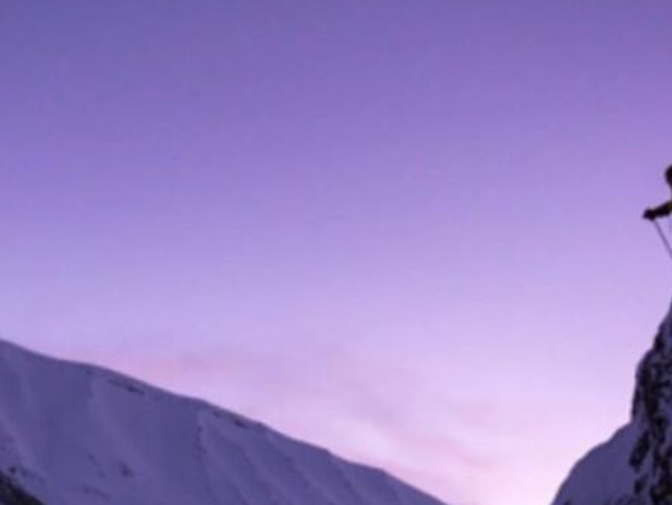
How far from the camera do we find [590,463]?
51.0 feet

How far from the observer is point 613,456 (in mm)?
14876

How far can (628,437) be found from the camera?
48.0 ft

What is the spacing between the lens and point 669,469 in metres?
12.0

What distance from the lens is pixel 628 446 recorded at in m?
14.3

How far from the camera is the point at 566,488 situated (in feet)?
50.6

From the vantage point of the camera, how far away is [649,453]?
42.9 ft
